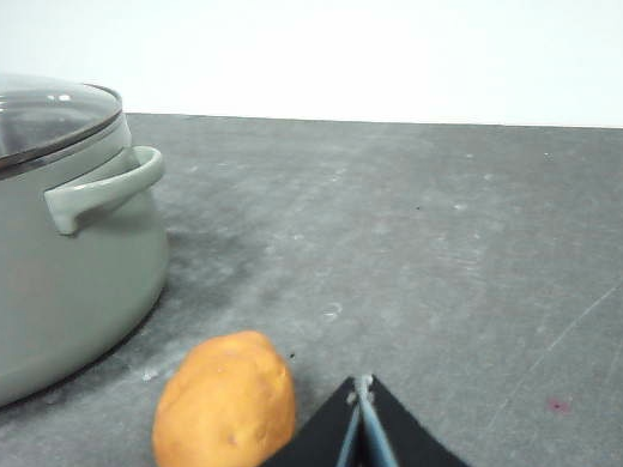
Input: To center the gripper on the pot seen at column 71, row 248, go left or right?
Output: left
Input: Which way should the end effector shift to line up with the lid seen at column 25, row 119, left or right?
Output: left
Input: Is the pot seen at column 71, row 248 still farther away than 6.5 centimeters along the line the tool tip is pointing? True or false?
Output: true
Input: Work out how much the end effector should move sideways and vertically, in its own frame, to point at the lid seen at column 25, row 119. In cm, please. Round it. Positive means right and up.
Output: (-25, 4)
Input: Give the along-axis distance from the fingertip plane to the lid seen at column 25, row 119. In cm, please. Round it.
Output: 30
